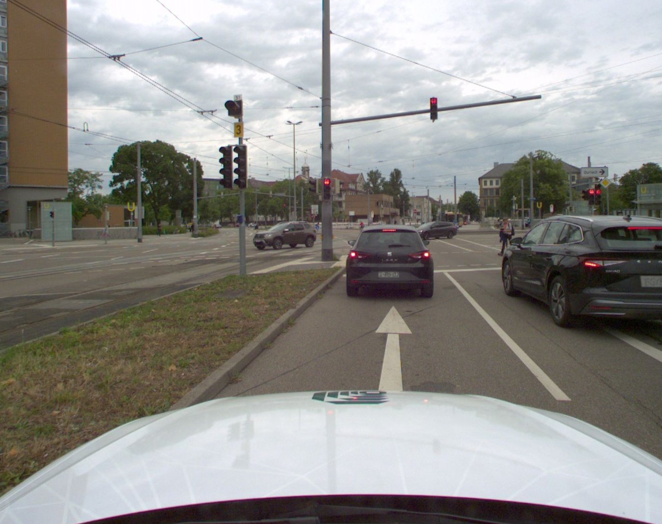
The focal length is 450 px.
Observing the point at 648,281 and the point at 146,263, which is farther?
the point at 146,263

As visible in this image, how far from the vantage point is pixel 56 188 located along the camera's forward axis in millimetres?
70394

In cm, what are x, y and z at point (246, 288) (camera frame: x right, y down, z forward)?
(-179, 54, 991)

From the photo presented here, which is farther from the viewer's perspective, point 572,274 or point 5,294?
point 5,294

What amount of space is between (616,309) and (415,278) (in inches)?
137

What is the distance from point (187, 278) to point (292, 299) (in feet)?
20.6

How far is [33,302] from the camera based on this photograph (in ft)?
31.5

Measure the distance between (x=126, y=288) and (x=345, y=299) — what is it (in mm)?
5842

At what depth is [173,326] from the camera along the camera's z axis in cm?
653

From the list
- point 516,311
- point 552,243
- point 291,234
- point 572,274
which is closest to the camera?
point 572,274

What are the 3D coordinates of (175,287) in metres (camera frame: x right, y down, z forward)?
(-3.79, 0.58, 11.34)

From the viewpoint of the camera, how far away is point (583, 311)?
5.91 meters

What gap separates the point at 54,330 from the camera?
22.4 feet

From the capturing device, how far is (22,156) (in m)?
67.2

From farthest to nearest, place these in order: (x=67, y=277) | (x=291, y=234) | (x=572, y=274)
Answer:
(x=291, y=234), (x=67, y=277), (x=572, y=274)

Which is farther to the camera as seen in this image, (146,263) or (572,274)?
(146,263)

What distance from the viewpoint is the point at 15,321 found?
7611mm

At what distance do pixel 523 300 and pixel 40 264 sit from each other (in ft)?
64.8

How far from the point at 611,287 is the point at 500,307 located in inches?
91.5

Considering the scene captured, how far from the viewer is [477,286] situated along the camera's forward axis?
1045 centimetres

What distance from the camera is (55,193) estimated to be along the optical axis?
231 ft

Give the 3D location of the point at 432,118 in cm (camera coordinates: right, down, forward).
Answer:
(385, -535, 1666)

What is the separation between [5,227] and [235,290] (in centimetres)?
7129
